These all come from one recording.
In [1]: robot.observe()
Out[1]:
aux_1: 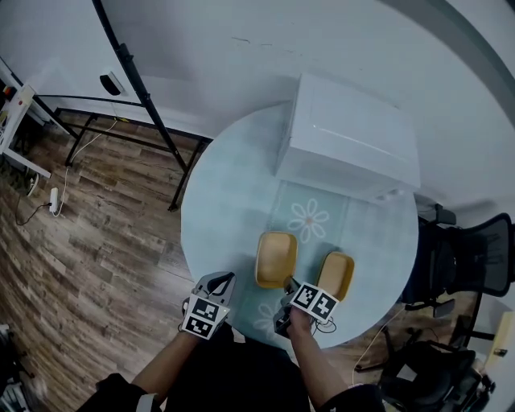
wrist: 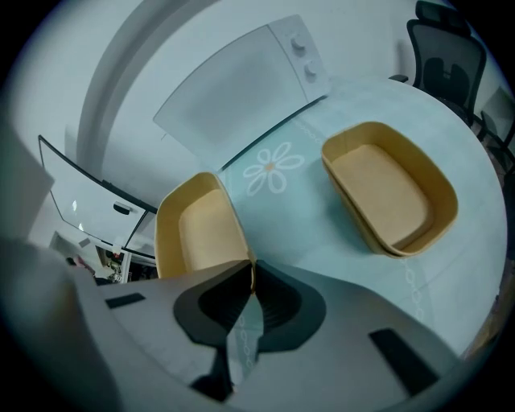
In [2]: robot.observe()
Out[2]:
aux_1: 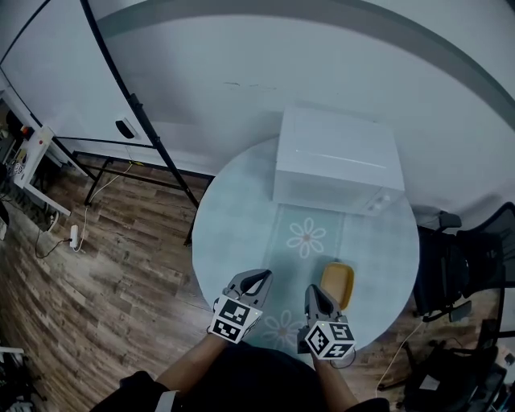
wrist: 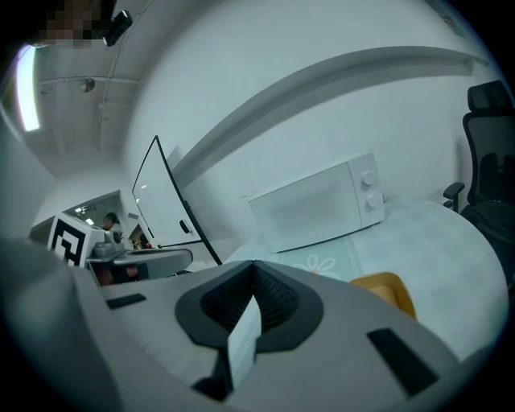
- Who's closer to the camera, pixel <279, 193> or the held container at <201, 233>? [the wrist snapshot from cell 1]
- the held container at <201, 233>
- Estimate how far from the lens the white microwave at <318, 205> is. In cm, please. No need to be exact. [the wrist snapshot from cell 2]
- about 38 cm
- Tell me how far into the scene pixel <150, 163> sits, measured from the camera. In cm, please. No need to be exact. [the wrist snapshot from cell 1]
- about 69 cm
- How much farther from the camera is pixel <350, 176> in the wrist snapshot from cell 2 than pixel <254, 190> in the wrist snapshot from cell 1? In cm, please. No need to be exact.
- 5 cm
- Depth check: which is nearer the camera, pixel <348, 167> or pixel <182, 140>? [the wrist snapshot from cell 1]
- pixel <348, 167>
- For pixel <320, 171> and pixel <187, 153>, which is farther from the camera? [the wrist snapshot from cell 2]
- pixel <187, 153>
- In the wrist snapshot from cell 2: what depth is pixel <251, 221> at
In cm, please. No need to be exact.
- about 101 cm
